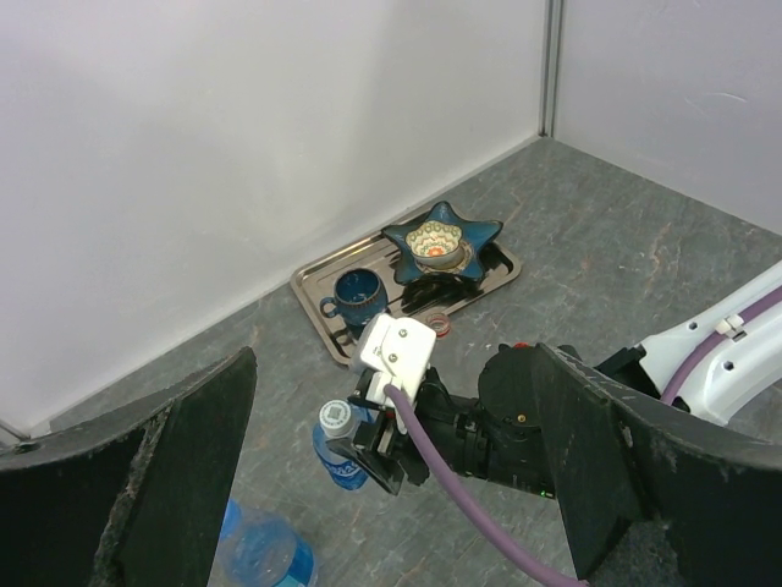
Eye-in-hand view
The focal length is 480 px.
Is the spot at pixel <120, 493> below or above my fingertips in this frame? below
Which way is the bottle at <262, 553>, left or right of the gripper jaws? left
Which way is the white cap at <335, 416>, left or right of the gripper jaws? left
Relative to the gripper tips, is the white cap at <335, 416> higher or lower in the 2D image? lower
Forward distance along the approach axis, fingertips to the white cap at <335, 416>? 115 millimeters
